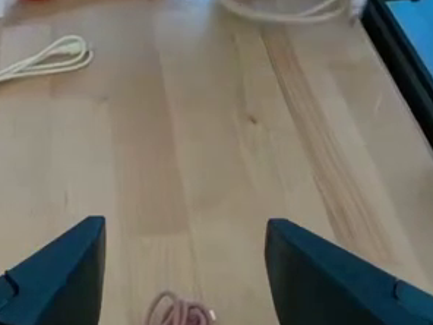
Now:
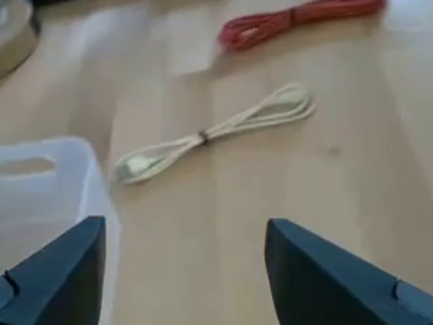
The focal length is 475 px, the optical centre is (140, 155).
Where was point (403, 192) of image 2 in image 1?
[151, 136]
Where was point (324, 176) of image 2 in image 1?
[88, 121]
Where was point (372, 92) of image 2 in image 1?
[142, 48]
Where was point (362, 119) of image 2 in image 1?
[130, 71]
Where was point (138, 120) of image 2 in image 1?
out of view
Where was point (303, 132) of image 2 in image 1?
[78, 81]
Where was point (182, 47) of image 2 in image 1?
out of view
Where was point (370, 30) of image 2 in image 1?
out of view
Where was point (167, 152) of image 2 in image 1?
out of view
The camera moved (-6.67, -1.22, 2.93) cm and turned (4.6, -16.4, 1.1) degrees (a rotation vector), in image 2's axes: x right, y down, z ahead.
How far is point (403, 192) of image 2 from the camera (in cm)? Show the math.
Same point in image 1: (151, 136)
Lens distortion: small
Without the rotation = (151, 136) rotated by (-4.6, 16.4, -1.1) degrees = (292, 173)
Shift in x = 292 − 403 = -111 px
Pixels from centre = 292 − 140 = 152 px
Depth = (focal length × move right − pixels from centre × move ahead) / shift = (475 × (-6.67) − 152 × 2.93) / (-111) = (-3168.25 − 445.36) / (-111) = -3613.61 / (-111) = 32.6 cm
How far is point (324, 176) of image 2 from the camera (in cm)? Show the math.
Same point in image 1: (88, 121)
Lens distortion: small
Without the rotation = (88, 121) rotated by (-4.6, 16.4, -1.1) degrees = (225, 159)
Shift in x = 225 − 324 = -99 px
Pixels from centre = 225 − 140 = 85 px
Depth = (focal length × move right − pixels from centre × move ahead) / shift = (475 × (-6.67) − 85 × 2.93) / (-99) = (-3168.25 − 249.05) / (-99) = -3417.3 / (-99) = 34.5 cm
